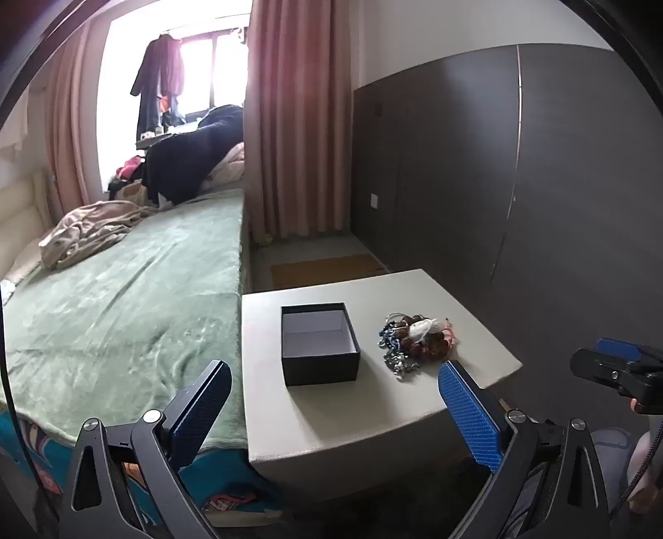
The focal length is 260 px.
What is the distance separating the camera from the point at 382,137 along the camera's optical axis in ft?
4.307

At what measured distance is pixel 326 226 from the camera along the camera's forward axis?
1.959 m

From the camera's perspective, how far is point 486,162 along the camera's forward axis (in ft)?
2.269

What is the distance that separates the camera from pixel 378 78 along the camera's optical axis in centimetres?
122.5

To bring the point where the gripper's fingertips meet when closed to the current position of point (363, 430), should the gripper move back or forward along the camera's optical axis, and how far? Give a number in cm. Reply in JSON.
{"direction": "forward", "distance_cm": 14.8}

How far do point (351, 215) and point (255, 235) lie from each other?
0.777 m

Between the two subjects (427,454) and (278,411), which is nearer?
(278,411)

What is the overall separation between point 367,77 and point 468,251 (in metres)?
1.443

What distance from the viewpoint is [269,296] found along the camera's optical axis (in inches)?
20.70

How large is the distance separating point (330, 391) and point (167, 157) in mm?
1706

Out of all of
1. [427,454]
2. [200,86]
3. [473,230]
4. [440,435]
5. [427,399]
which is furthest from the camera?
[200,86]

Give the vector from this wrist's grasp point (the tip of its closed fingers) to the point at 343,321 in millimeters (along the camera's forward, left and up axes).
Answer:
(276, -17, -19)

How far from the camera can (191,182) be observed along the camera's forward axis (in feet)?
4.668

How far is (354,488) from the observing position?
1.403 ft

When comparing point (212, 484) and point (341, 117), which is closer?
point (212, 484)

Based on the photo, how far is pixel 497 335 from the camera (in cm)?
76.8

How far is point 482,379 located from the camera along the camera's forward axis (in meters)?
0.328

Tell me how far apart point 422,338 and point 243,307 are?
0.339 metres

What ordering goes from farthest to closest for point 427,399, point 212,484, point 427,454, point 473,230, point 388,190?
point 388,190 → point 473,230 → point 427,454 → point 427,399 → point 212,484

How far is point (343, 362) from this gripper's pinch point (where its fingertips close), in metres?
0.206

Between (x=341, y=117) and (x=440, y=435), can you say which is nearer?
(x=440, y=435)

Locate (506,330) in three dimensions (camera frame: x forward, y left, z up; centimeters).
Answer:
(72.6, -59.6, -14.8)

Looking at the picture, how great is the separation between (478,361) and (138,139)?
2.481 m

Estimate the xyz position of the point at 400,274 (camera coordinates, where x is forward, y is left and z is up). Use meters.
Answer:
(0.606, -0.164, 0.033)

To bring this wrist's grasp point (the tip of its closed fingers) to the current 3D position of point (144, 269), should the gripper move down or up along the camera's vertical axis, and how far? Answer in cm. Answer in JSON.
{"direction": "up", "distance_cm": 9.1}

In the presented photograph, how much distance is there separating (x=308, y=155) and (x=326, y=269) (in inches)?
32.55

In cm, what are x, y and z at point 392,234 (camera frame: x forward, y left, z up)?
(143.5, -34.3, 31.1)
